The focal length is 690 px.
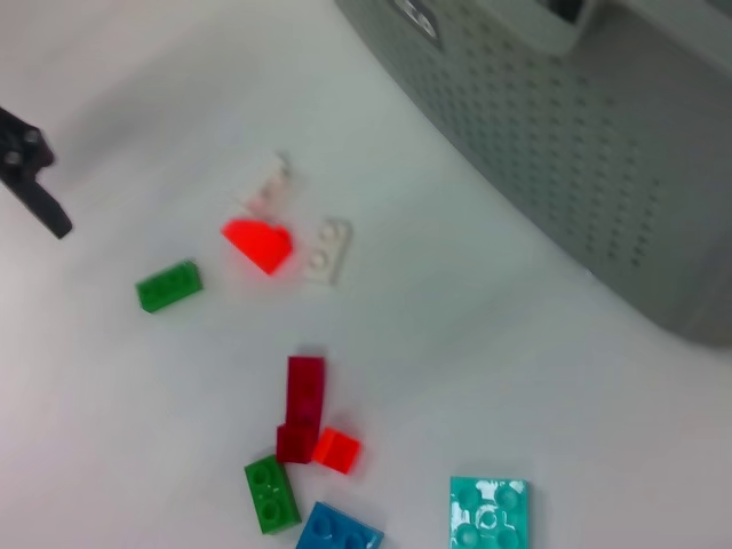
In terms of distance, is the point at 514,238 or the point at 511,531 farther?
the point at 514,238

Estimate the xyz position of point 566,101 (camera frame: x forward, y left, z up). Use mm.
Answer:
(206, -57, 53)

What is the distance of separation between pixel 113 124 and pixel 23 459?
0.201 metres

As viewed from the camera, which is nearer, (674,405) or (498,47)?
(498,47)

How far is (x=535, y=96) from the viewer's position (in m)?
0.220

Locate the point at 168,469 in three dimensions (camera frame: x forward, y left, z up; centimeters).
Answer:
(33.5, 9.8, -9.1)

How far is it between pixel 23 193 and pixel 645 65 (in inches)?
11.24

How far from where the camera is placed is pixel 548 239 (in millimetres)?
327

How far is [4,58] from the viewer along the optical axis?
477 millimetres

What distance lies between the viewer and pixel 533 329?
1.033 feet

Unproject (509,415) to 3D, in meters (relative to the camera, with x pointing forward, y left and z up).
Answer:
(0.304, -0.060, -0.060)

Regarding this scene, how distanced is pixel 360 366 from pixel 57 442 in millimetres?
162

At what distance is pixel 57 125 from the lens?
440 mm

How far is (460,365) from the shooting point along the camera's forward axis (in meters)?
0.317

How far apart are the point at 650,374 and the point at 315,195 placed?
18.8 centimetres

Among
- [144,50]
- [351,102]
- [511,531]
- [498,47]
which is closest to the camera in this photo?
[498,47]

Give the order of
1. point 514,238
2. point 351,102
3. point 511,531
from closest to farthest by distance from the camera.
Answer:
1. point 511,531
2. point 514,238
3. point 351,102

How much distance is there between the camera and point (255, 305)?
0.356 metres

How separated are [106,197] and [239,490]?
0.193 metres

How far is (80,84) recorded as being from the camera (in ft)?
1.472

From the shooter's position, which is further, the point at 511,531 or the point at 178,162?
the point at 178,162

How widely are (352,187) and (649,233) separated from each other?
17.5 cm

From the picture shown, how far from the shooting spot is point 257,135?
39.7cm
